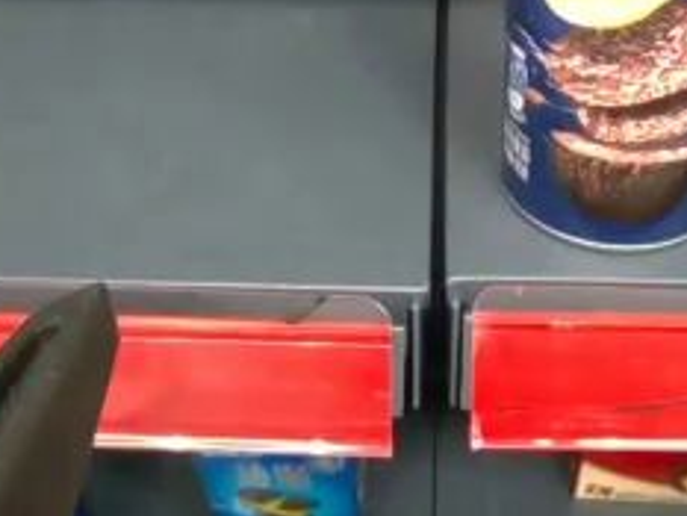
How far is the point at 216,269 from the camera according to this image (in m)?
0.284

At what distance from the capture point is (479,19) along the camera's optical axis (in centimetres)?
36.6

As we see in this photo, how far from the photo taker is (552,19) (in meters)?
0.249

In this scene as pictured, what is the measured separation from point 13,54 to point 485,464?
17.72 inches

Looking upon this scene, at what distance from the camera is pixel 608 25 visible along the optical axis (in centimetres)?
24.0

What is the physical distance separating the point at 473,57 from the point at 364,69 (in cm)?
3.9

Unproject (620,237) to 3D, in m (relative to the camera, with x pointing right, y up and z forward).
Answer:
(0.080, 0.006, 0.276)

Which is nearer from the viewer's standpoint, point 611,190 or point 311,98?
point 611,190

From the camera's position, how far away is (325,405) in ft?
0.913

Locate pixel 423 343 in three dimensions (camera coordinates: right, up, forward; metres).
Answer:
(0.024, -0.026, 0.283)

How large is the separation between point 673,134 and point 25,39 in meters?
0.232

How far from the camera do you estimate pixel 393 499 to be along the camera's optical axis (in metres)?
0.675

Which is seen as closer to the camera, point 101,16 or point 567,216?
point 567,216

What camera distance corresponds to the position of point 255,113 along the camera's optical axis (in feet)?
1.089

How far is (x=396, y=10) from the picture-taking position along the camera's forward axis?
37.1cm

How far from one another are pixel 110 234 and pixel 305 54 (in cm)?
10.3

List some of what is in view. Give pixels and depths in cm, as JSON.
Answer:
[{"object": "dark blue can", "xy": [664, 13], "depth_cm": 23.2}]
